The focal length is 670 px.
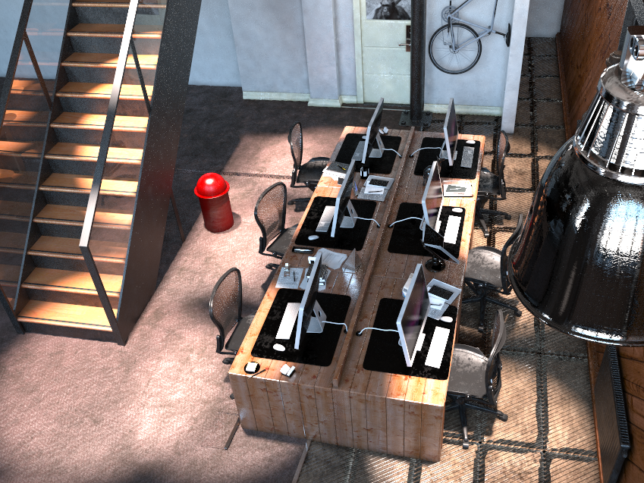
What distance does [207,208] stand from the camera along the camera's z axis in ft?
26.1

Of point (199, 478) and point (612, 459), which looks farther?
point (199, 478)

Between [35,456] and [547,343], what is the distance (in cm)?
475

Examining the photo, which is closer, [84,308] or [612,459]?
[612,459]

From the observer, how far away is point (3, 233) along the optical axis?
6686 mm

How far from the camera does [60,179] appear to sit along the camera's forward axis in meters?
7.24

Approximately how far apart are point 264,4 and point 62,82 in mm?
3646

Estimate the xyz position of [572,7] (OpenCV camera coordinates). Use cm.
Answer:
(389, -363, 1042)

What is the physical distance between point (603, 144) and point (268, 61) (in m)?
9.70

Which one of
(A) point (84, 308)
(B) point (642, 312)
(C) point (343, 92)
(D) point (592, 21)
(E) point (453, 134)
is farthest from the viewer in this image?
(C) point (343, 92)

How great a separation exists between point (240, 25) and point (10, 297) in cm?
543

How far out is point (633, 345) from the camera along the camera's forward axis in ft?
4.37

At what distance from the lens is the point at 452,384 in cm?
551

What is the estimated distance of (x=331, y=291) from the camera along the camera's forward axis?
6.12 meters

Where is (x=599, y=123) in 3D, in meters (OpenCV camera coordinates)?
(0.52, -0.22, 1.26)

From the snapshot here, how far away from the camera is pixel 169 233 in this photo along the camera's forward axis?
8218mm

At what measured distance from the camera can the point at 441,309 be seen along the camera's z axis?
5.81 m

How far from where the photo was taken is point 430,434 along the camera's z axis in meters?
5.26

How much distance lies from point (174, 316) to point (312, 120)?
170 inches

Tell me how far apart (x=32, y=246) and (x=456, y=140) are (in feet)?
15.6

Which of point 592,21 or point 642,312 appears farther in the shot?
point 592,21

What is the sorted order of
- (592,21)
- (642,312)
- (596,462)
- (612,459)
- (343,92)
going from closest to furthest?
(642,312), (612,459), (596,462), (592,21), (343,92)

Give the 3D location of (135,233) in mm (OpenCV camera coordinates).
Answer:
(-1884, -82, 6883)
